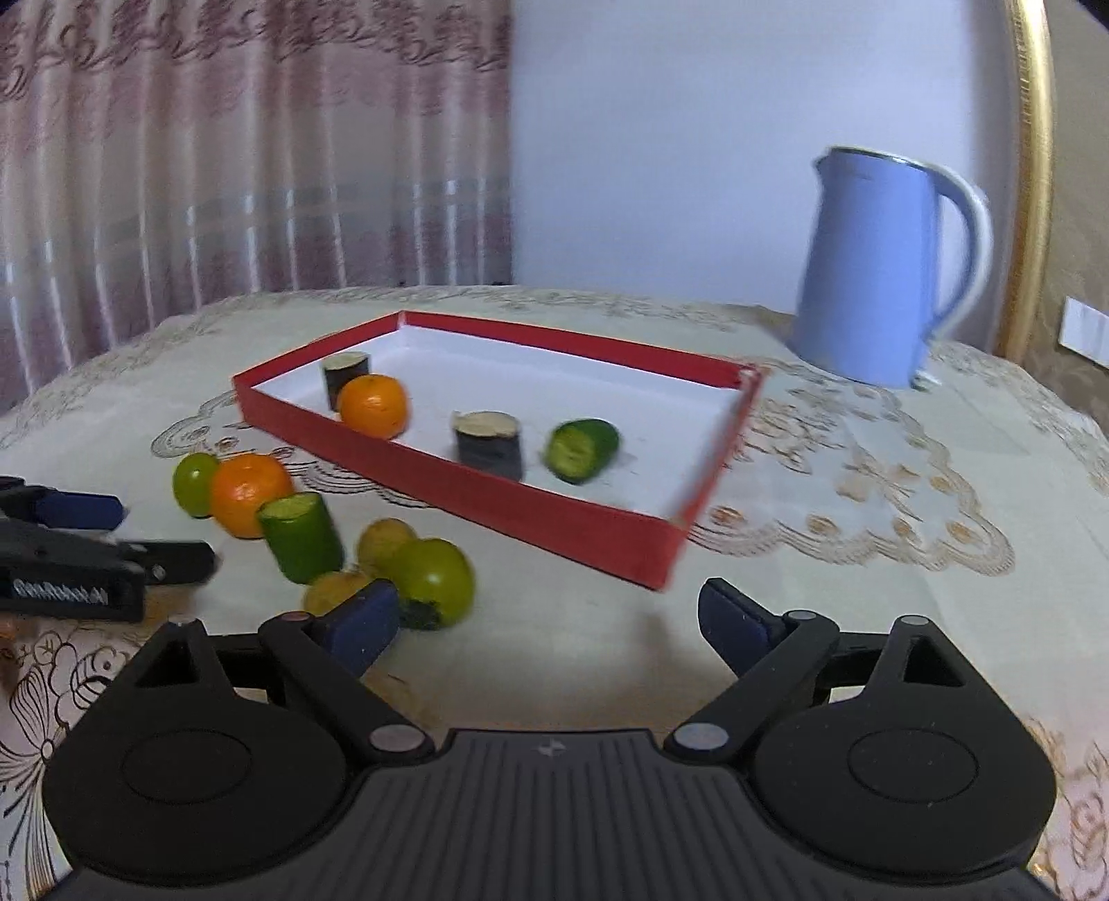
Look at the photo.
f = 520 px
Horizontal direction for moving the blue kettle to the dark cut cucumber stub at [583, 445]? (left/right)
Left

Measured from the camera, is the dark cut cucumber stub closer or farther than the blue kettle?
Closer

Across the image, toward the shallow red box at [683, 408], which way does the blue kettle need to go? Left or right?
Left

Is the 0.05 m finger gap too small to fit the dark cut cucumber stub?
No

